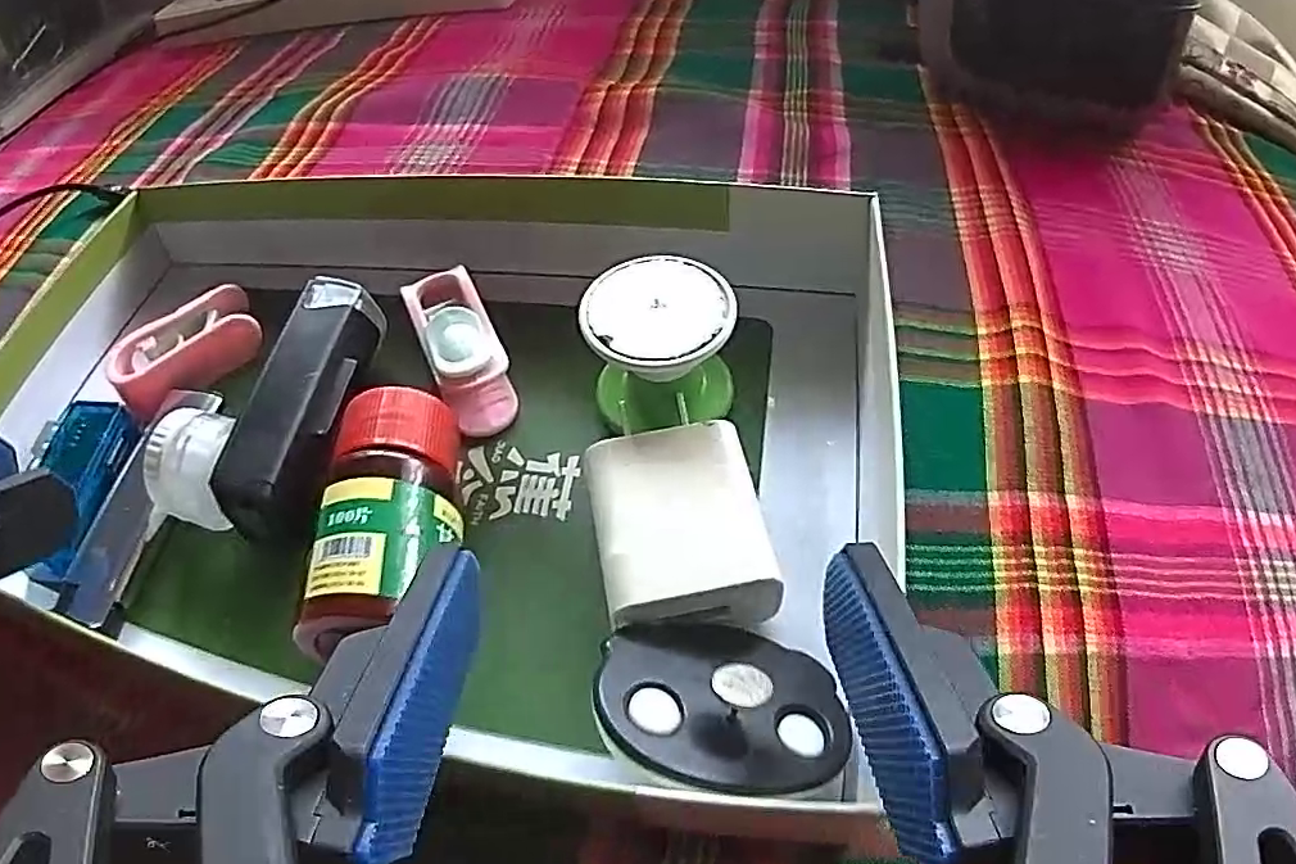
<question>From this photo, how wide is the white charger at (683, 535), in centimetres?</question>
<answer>roughly 3.2cm</answer>
